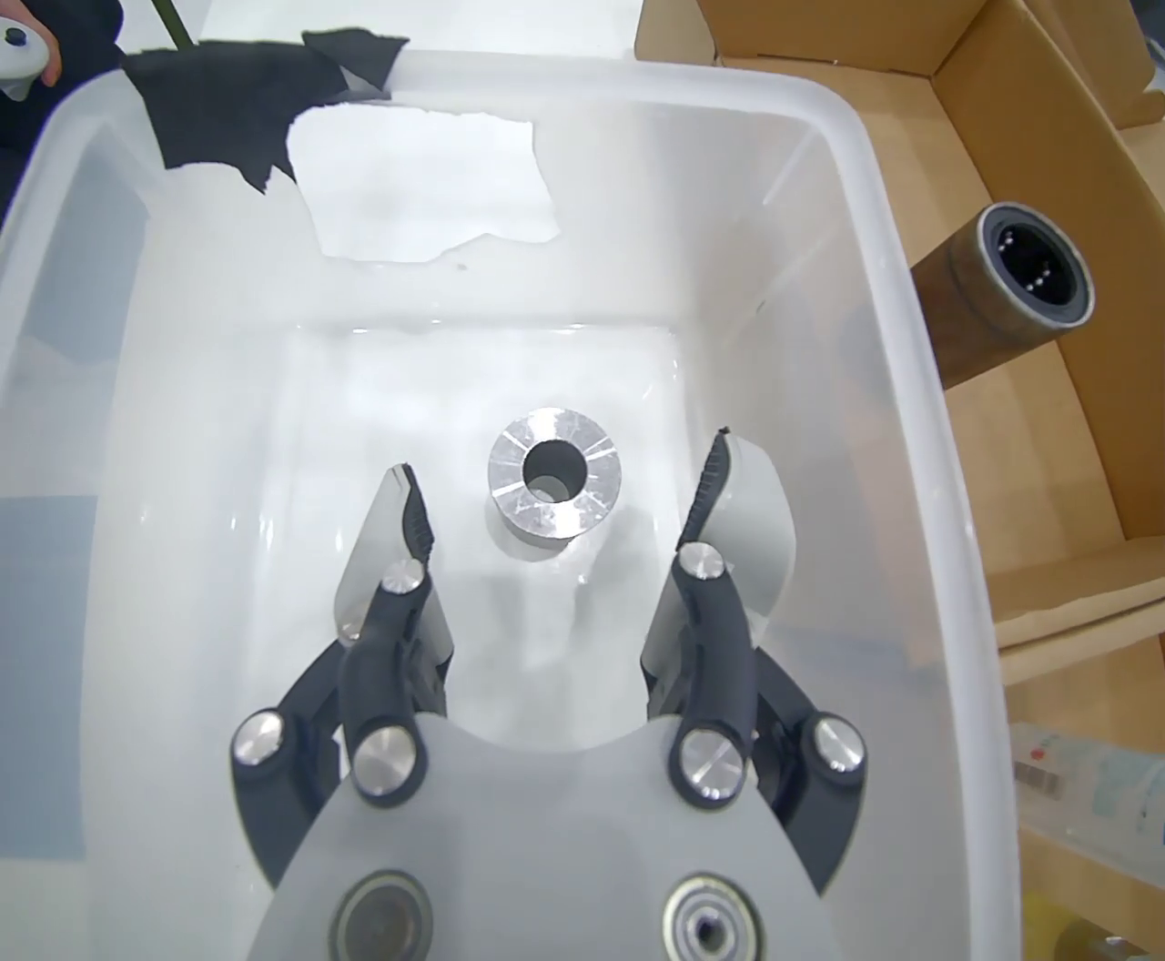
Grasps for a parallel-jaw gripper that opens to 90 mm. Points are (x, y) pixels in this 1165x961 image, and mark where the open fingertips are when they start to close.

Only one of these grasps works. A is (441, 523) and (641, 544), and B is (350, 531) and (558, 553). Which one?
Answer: A

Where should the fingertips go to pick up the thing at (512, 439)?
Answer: [[464, 466], [631, 513]]

